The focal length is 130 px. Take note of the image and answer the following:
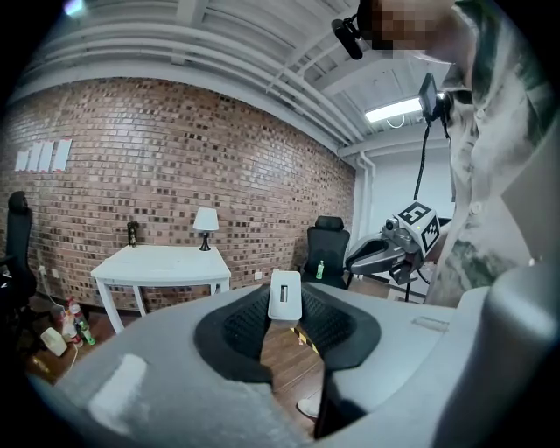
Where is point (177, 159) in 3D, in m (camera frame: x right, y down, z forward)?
(-0.889, -0.529, 0.893)

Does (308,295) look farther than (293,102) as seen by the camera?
No

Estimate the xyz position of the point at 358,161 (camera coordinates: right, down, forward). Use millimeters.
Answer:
(1381, -1078, 2048)

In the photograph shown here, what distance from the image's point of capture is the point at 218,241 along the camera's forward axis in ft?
3.85

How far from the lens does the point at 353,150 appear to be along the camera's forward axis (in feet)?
6.27

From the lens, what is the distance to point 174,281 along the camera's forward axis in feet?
1.71

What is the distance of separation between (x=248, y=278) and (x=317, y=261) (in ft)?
2.66

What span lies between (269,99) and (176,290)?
7.700 ft

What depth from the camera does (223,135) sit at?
108.9 cm

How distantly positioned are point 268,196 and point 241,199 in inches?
11.87

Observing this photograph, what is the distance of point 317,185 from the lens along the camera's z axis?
6.119ft

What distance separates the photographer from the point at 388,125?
1622 mm

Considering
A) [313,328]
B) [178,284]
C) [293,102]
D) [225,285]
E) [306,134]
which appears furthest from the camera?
[306,134]

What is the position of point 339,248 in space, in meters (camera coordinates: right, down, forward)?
(0.664, 0.317, 1.425)

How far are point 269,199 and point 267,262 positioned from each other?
2.405ft

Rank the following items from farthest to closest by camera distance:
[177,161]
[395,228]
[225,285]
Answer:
1. [177,161]
2. [225,285]
3. [395,228]

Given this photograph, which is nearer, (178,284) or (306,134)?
(178,284)

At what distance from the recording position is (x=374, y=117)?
116.6 cm

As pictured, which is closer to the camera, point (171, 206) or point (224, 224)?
point (171, 206)

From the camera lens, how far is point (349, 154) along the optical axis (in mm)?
1998

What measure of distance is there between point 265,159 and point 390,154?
227.0 cm

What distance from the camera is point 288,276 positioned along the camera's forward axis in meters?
0.10

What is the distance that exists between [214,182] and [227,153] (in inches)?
12.41
